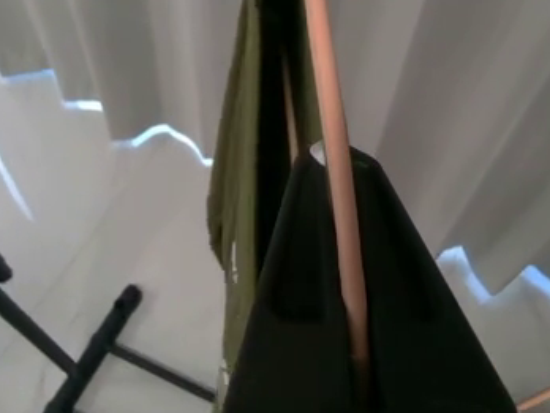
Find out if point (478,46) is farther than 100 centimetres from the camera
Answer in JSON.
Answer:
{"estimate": false}
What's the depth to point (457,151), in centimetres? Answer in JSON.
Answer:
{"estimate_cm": 93.2}
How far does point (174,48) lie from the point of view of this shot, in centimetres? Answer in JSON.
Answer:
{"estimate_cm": 106.6}
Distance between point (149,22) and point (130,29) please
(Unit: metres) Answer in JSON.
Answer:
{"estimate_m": 0.051}
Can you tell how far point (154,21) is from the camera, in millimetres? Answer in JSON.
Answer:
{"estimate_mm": 1044}
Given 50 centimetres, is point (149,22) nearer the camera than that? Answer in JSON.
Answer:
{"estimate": false}
